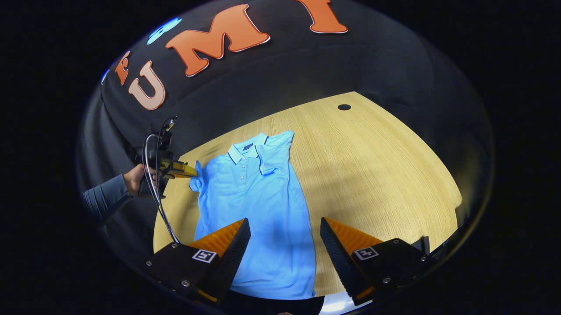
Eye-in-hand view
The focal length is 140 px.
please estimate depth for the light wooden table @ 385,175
~24.7 cm
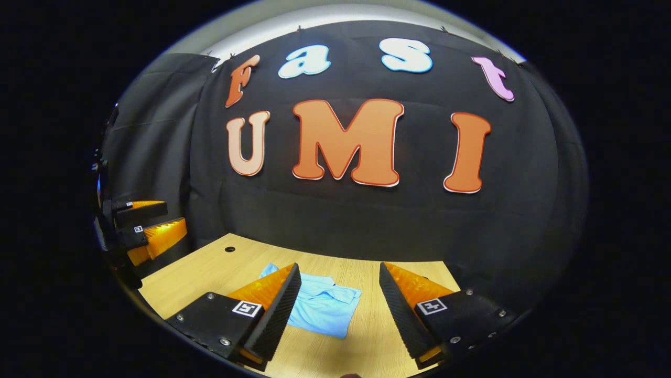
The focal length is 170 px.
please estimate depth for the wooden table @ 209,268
~34.9 cm
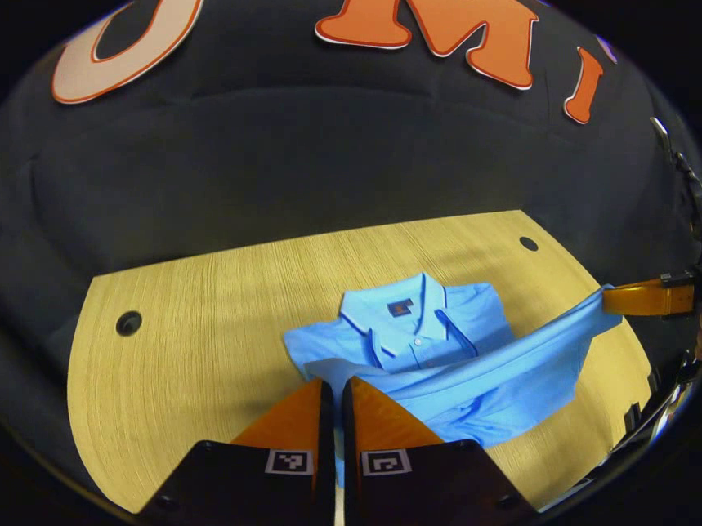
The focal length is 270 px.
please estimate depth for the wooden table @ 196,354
~30.5 cm
